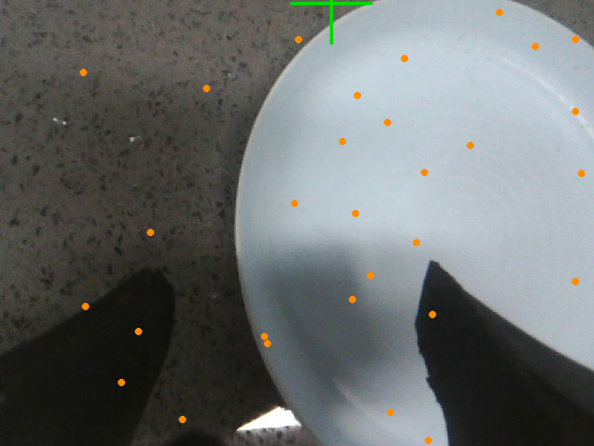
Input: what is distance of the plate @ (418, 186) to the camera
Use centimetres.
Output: 18.5 cm
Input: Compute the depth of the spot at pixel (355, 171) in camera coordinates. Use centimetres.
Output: 17.9 cm
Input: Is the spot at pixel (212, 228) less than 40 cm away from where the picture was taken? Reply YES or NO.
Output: YES
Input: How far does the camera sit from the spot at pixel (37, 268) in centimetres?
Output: 15.0 cm
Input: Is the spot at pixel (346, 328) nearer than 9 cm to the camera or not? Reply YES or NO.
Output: NO
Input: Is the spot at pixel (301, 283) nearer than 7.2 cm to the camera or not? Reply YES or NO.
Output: NO
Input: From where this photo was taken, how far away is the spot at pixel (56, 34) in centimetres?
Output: 16.6 cm
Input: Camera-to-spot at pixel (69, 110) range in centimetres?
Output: 16.2 cm
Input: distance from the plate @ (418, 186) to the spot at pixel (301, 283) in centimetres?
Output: 6.3 cm
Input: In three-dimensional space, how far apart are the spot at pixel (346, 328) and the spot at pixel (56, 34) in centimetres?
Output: 15.0 cm
